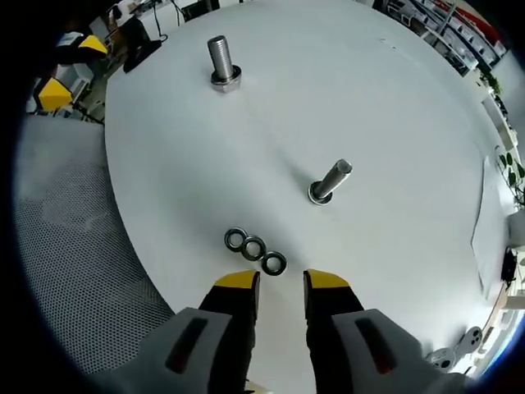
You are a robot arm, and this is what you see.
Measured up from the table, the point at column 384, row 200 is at 0.00 m.
